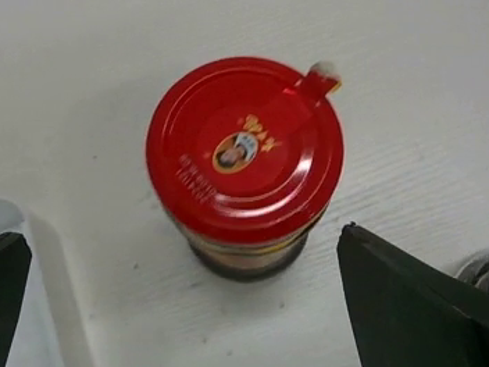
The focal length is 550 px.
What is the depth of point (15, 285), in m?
0.139
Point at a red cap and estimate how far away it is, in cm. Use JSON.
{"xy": [245, 149], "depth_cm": 17.9}
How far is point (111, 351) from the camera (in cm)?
29.4
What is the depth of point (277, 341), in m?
0.288
